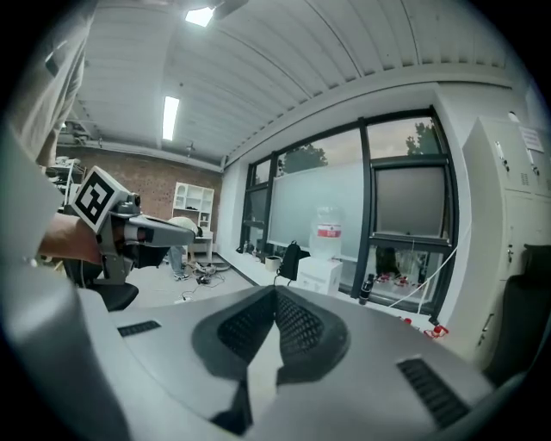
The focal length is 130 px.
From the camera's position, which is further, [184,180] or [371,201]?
[184,180]

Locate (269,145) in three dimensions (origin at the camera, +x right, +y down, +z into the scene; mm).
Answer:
(-154, -1480, 2330)

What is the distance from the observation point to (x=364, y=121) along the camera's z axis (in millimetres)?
1233

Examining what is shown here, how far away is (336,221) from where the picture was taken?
3.156 feet

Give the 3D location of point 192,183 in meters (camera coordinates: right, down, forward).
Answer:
(-2.357, -1.035, 3.130)

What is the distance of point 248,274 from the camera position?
7.513 ft

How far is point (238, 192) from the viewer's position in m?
3.008

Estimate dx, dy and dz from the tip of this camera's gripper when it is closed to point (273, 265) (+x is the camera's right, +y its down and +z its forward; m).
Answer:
(-0.059, 0.622, 1.799)

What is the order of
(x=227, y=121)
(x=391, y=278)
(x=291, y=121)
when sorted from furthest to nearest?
(x=227, y=121) > (x=291, y=121) > (x=391, y=278)

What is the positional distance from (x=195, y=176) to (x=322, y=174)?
3326mm

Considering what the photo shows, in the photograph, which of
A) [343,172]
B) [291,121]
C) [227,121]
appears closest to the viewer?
[343,172]

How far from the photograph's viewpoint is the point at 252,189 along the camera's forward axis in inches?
114.24

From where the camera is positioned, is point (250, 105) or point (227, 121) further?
point (227, 121)

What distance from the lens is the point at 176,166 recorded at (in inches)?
110.23

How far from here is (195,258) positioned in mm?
3010

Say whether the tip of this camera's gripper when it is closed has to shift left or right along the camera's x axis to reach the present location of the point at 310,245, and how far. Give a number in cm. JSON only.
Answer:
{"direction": "right", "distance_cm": 29.1}

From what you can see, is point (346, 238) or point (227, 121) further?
point (227, 121)

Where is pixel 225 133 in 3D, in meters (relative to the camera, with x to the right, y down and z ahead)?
(-1.087, -1.856, 2.308)

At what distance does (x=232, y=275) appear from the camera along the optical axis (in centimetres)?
244.1

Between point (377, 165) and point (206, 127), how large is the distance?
295.8cm

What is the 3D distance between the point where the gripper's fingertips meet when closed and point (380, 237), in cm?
146.8

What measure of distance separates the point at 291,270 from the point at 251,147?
2443mm

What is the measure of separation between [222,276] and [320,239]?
2171 mm

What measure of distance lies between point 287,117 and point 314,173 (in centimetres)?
103.4

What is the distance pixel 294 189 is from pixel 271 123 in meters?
1.285

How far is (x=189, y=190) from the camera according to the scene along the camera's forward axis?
2.945 m

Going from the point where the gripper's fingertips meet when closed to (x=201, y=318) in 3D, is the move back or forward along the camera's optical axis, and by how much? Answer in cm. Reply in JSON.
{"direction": "back", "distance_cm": 5.8}
